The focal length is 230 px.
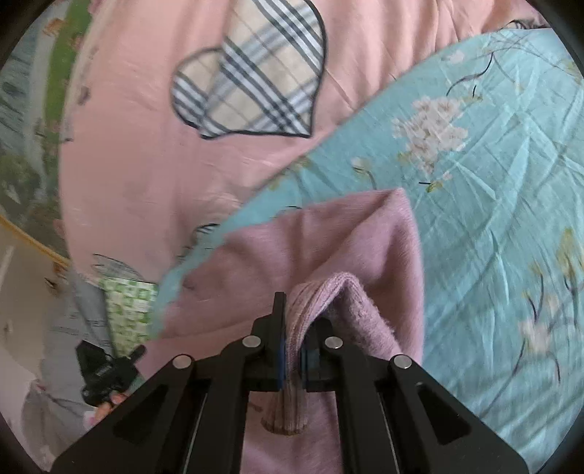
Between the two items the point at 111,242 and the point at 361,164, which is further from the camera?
the point at 111,242

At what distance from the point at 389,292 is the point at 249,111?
228mm

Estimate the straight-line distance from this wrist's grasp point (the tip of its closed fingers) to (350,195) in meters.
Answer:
0.100

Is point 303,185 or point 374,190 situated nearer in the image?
point 374,190

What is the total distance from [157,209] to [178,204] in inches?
1.63

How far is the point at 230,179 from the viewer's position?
29.4 cm

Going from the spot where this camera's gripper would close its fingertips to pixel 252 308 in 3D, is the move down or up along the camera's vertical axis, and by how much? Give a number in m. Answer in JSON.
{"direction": "down", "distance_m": 0.038}

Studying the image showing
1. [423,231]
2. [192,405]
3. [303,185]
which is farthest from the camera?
[303,185]

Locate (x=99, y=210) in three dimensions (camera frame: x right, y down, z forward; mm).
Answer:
(-344, -52, 293)

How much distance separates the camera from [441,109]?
0.132m

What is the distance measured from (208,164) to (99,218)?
10.23 inches

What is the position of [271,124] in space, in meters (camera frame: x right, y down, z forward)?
(-0.022, -0.134, 0.237)

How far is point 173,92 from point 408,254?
27.4 cm

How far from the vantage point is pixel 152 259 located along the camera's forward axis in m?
0.430

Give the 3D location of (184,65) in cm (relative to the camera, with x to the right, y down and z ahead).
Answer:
(-11.2, -18.6, 16.5)

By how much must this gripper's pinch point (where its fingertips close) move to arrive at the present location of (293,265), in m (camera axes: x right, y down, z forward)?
(0.002, -0.013, 0.078)

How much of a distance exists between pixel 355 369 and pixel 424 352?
9.0cm

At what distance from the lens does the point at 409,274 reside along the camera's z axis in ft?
0.394

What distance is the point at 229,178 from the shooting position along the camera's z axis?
0.293 metres

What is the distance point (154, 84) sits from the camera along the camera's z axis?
17.1cm

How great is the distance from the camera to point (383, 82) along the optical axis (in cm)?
18.4

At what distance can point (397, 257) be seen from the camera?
12.9 centimetres

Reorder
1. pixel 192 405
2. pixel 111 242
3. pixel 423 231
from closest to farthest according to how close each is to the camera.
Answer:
pixel 192 405
pixel 423 231
pixel 111 242

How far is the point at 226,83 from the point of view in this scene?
18.8cm

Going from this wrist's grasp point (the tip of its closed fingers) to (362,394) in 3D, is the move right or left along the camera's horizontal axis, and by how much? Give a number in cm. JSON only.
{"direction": "right", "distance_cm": 2.0}

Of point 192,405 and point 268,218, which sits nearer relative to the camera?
point 192,405

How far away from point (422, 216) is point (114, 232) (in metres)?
0.482
